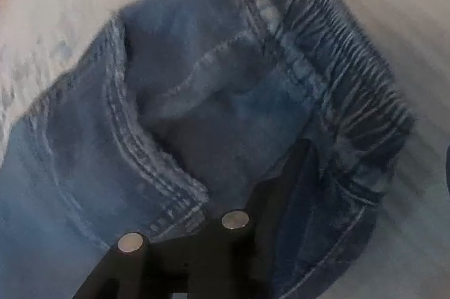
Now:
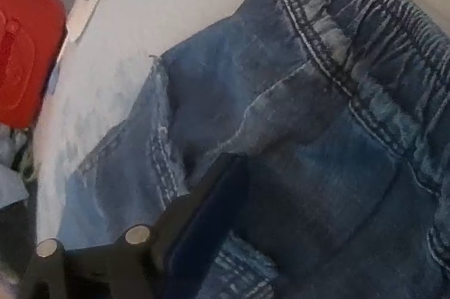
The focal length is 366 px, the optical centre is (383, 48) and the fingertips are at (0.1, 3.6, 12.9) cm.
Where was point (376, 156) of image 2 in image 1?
[295, 105]
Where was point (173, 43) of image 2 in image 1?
[128, 0]
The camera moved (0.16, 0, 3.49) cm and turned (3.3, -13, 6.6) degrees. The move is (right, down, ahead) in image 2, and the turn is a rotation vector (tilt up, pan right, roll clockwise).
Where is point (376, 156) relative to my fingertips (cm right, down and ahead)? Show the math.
Same point in image 1: (295, 105)
Lens distortion: small
With the camera's turn undone = (295, 105) rotated by (-3.3, 13, -6.6) degrees = (387, 130)
Disparity in y = 130 - 156 = -26 px
Pixels from centre = 130 - 48 = 82 px
Depth = (focal length * move down - pixels from centre * move ahead) / disparity = (366 * 0 - 82 * 3.49) / (-26) = (0 - 286.18) / (-26) = -286.18 / (-26) = 11.0 cm
Right of the camera = (x - centre x) * depth / focal length = (376 - 383) * 11.0 / 366 = -0.2 cm
Down from the camera = (y - centre y) * depth / focal length = (156 - 48) * 11.0 / 366 = 3.2 cm
Offset = (right, down, depth) - fingertips = (-0.2, 3.2, 11.0) - (0.1, 3.6, 12.9) = (-0.3, -0.4, -1.9) cm
Would closing now pinch that exact spot? yes
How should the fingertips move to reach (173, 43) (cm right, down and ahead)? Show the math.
Same point in image 1: (128, 0)
Lens distortion: too large to triangulate
Estimated depth: about 23.0 cm
Right of the camera: about -15.0 cm
Down from the camera: about -0.4 cm
Offset = (right, down, depth) - fingertips = (-15.0, -0.4, 23.0) - (0.1, 3.6, 12.9) = (-15.1, -4.0, 10.1) cm
Would closing now pinch that exact spot? no
